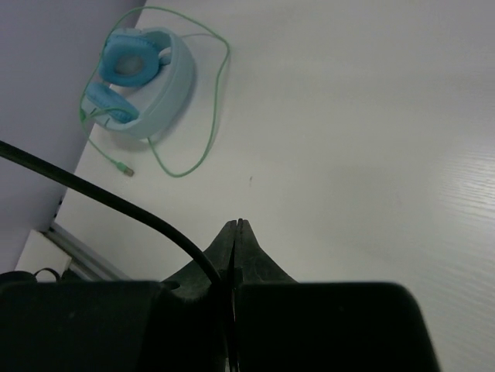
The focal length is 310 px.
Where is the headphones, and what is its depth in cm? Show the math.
Position in the image: (148, 60)
Edge pixels: (121, 132), (164, 28)
Span in the image = √((164 - 121)² + (132 - 28)²) = 113 px
Actual span ≈ 17.7 cm
Distance = focal length · actual span / span in the image = 310 · 17.7 / 113 = 48.6 cm
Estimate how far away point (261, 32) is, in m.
0.435
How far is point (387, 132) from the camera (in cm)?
30.0
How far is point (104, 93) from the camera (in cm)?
48.0
